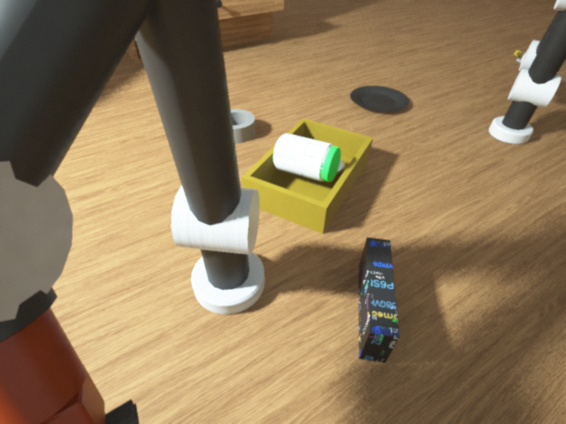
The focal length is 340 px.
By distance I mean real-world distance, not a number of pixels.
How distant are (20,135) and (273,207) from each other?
55.9 centimetres

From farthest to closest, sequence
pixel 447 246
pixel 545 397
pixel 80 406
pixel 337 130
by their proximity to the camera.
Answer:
pixel 337 130, pixel 447 246, pixel 545 397, pixel 80 406

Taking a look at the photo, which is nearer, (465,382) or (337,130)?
(465,382)

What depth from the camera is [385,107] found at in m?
1.12

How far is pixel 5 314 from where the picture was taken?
202 mm

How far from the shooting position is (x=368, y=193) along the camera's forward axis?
0.81 meters

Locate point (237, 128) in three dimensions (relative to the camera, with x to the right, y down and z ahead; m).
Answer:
(-0.126, -0.230, 0.926)

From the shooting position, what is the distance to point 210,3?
274 mm

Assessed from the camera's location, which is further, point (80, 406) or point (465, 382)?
point (465, 382)

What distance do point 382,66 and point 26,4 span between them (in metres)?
1.41

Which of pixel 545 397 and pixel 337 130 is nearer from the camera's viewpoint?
pixel 545 397

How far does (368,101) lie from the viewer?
1154 mm

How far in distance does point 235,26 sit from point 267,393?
1.50 meters

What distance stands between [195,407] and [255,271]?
223 mm

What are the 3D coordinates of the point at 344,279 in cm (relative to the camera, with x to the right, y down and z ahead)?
(11.5, 12.7, 63.1)

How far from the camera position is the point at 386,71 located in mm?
1351

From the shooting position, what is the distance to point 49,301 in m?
0.23

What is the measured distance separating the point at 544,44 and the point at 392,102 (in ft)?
1.39

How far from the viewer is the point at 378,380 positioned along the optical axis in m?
0.50

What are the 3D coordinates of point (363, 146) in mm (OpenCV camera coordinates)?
(196, -161, 822)

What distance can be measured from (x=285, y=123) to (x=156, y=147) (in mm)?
387

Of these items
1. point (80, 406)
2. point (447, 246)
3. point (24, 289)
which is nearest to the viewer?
point (24, 289)

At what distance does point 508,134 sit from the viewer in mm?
964
